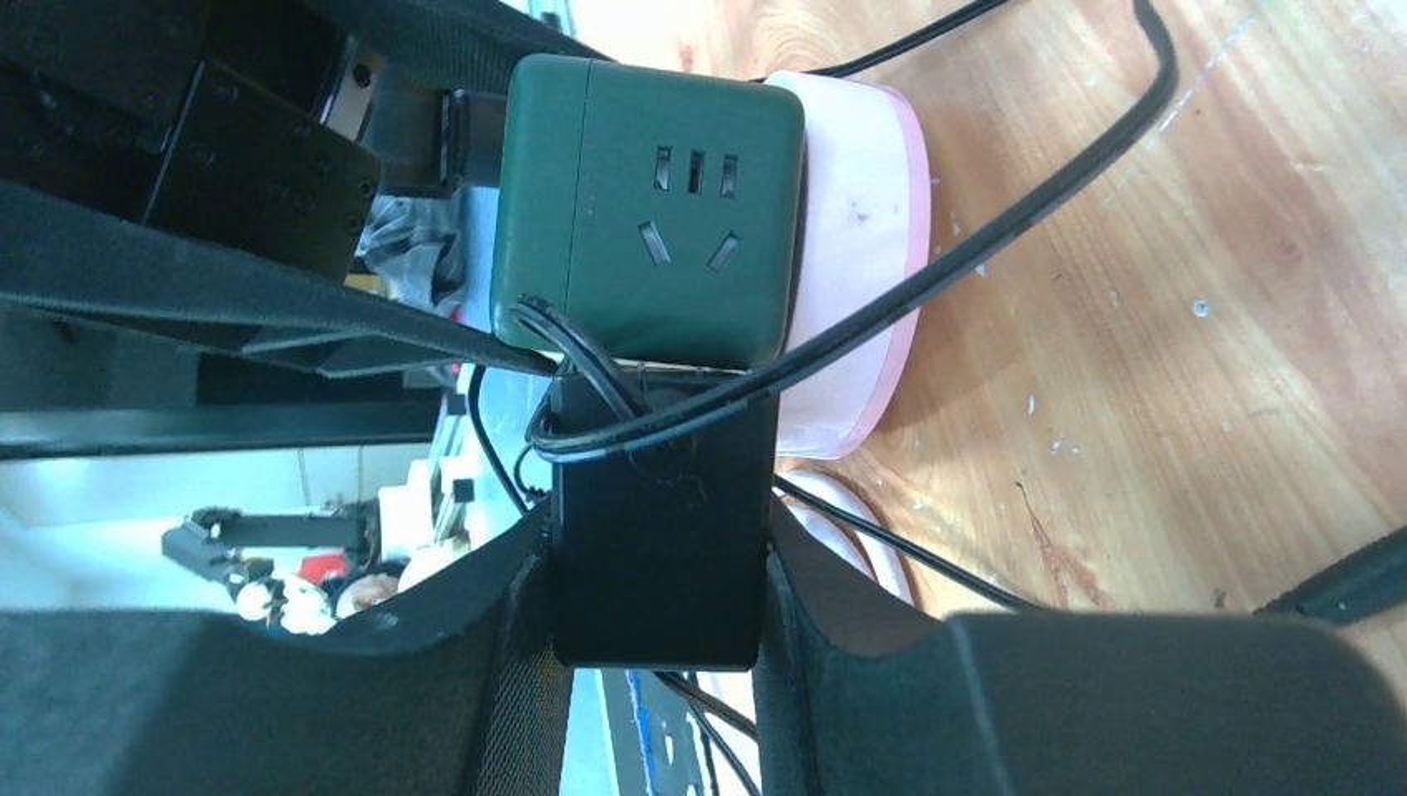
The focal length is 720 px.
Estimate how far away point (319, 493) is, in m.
4.048
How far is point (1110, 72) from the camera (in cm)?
14.2
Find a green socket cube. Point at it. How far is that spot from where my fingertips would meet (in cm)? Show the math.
Where the fingertips would meet: at (668, 488), depth ≈ 14.9 cm
Green socket cube: at (652, 156), depth ≈ 13.0 cm
Forward = object depth - fingertip depth = 13.0 - 14.9 = -1.9 cm
Right of the fingertips ≈ -0.2 cm
Down from the fingertips ≈ -6.3 cm
Total distance = √(forward² + right² + down²) = √((-1.9)² + (-0.2)² + (-6.3)²) = 6.6 cm
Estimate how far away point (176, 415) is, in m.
3.743
